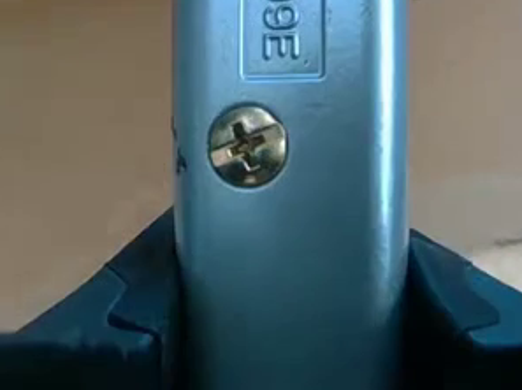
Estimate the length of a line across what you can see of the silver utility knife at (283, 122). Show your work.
True size: about 2.9 cm
Opposite edges: (174, 122), (406, 122)
Size in pixels = 406 - 174 = 232 px
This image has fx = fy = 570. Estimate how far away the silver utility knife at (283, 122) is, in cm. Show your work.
Distance from the camera = focal length * true size / size in pixels = 570 * 2.9 / 232 = 7.1 cm
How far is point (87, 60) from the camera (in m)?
0.268
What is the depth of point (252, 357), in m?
0.068
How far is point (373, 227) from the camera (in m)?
0.067
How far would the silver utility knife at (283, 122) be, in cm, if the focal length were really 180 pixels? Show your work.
Distance from the camera = focal length * true size / size in pixels = 180 * 2.9 / 232 = 2.2 cm
